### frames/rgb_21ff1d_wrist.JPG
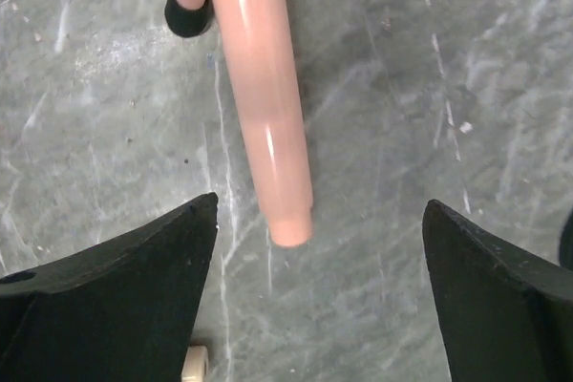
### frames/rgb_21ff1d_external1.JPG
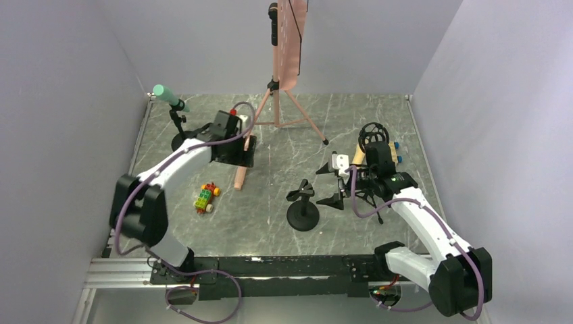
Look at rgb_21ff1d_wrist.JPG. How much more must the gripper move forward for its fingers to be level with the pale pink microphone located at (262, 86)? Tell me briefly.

6.9 centimeters in the pointing direction.

